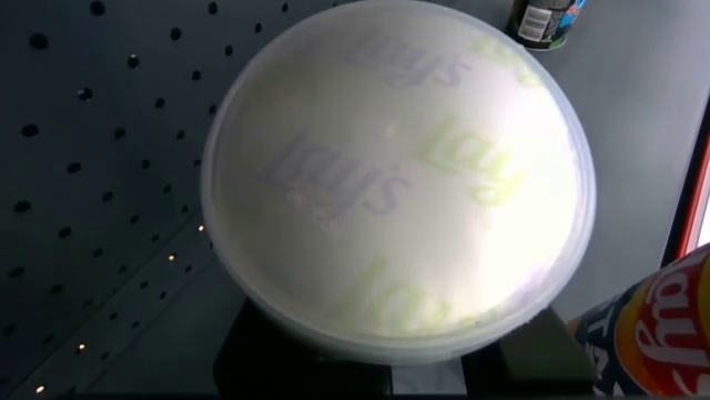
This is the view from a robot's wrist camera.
The spot at pixel (708, 57) and the spot at pixel (125, 149): which one is nearer to the camera? -> the spot at pixel (125, 149)
Which one is more distant from the lens: the spot at pixel (23, 365) or the spot at pixel (43, 200)? -> the spot at pixel (23, 365)
is the spot at pixel (663, 96) behind the spot at pixel (56, 236) depth-wise -> yes
Give me the range from the camera to the spot at pixel (98, 207). -> 19.7 centimeters
how far the spot at pixel (708, 57) from the spot at pixel (56, 236) -> 57.4 centimeters
